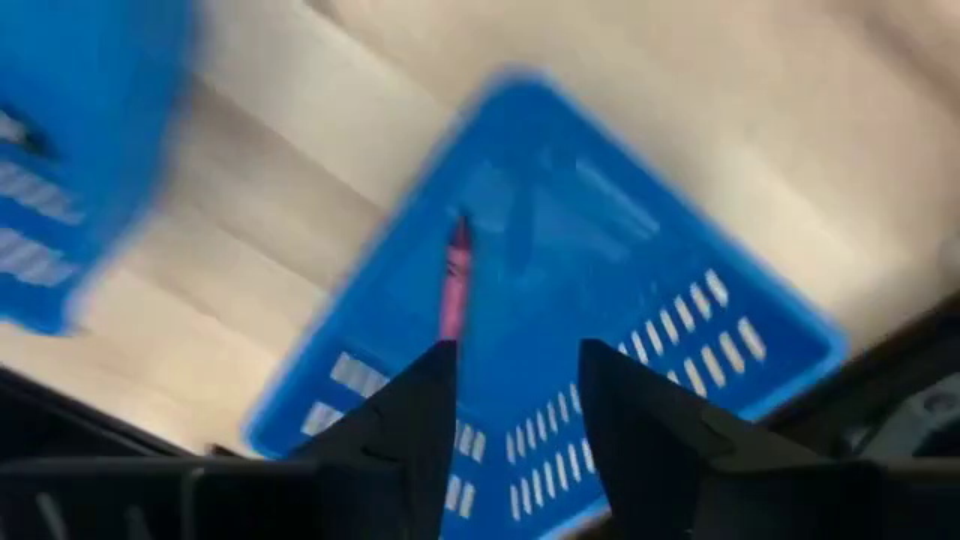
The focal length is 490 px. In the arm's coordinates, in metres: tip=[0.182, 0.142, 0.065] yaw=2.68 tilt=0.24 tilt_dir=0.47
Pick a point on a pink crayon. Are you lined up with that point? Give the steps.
Pink crayon: pixel (452, 293)
Spot straight below the gripper: (536, 216)
Error right in the image ≈ -0.030 m
Error up in the image ≈ -0.032 m
Image right, in the arm's axes = (cos(yaw), sin(yaw)) = (cos(2.68), sin(2.68)) = (-0.895, 0.445)
Image up, in the arm's axes = (-sin(yaw), cos(yaw)) = (-0.445, -0.895)
Move = error right × image right + error up × image up = -0.030 × (-0.895, 0.445) + (-0.032) × (-0.445, -0.895) = (0.041, 0.015) m
New position = tip + move = (0.182, 0.142) + (0.041, 0.015) = (0.223, 0.157) m
Length of the move = √(0.041² + 0.015²) = 0.044 m
Lined up (within 0.02 m)? 0.044 ≥ 0.02, so no
